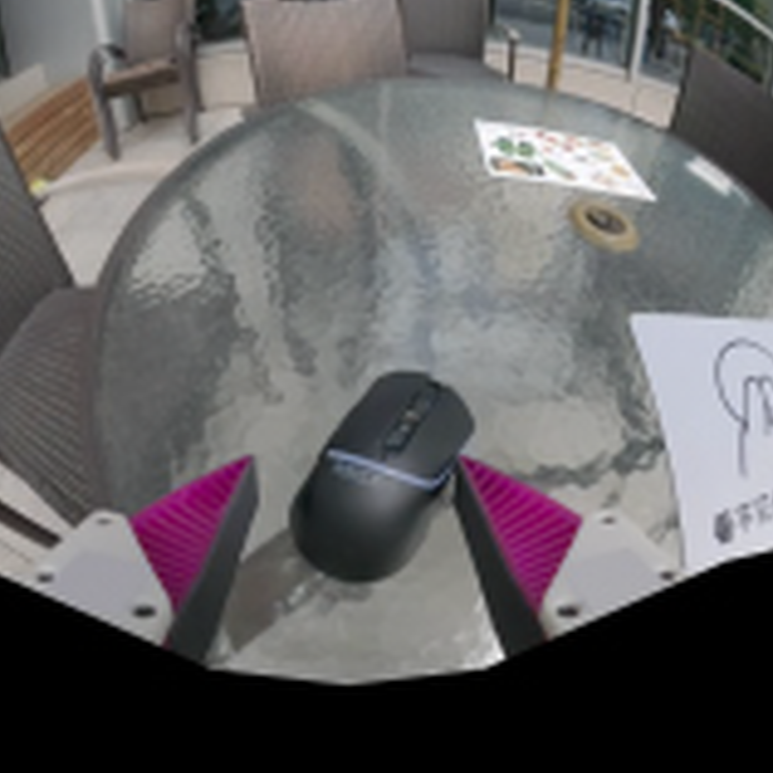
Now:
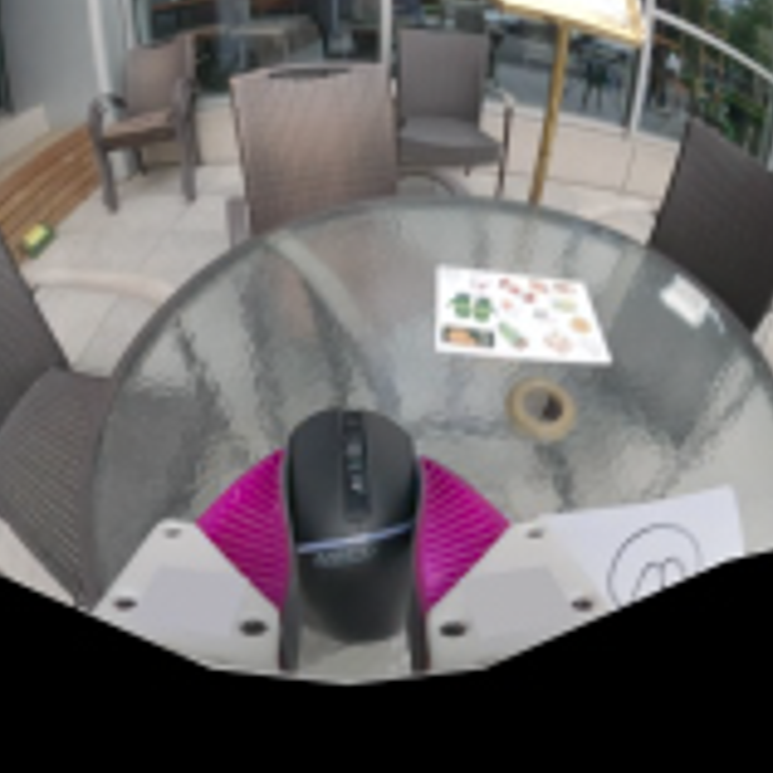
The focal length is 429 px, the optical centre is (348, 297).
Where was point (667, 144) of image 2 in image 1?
[668, 88]
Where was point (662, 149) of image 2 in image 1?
[664, 92]
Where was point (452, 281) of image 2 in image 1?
[491, 131]
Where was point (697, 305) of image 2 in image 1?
[721, 180]
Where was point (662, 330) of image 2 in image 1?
[695, 191]
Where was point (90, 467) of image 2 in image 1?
[102, 298]
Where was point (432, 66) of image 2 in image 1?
[435, 4]
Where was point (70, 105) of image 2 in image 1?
[69, 60]
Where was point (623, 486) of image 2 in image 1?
[700, 300]
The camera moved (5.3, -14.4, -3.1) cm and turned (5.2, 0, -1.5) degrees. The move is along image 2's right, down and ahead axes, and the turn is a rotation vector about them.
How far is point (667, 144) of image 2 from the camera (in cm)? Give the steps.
Match in image 1: (668, 88)
Lens distortion: too large to triangulate
Depth ≈ 237.0 cm
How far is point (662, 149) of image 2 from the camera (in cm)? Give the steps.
Match in image 1: (664, 92)
Lens distortion: too large to triangulate
Depth ≈ 240.3 cm
